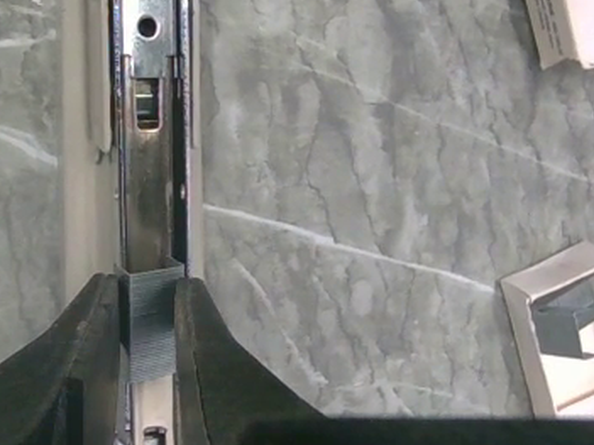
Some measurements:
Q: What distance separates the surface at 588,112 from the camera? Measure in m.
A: 0.226 metres.
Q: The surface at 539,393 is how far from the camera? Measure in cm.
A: 23.0 centimetres.
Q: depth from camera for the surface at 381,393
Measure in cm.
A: 22.0 centimetres.
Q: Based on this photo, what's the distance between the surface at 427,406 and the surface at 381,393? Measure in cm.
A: 1.6 centimetres.
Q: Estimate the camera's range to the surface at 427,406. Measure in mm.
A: 228 millimetres.
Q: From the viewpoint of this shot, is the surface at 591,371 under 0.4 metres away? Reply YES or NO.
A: YES.
